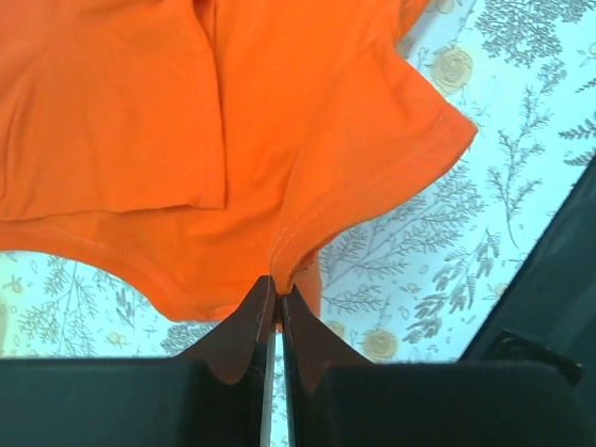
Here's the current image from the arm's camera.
Input: distance from camera to point [205, 157]? Use millimeters. Just the number.
Output: 315
Input: Please verify whether the lens is less than 140 mm from point [155, 265].
Output: no
Input: How far is point [255, 289] from me, looking through this camera? Use millimeters. Just the number.
Output: 128
Input: Based on this photo, what's the distance between point [221, 44] and point [255, 289]? Use millimeters. Just the number.
Output: 226
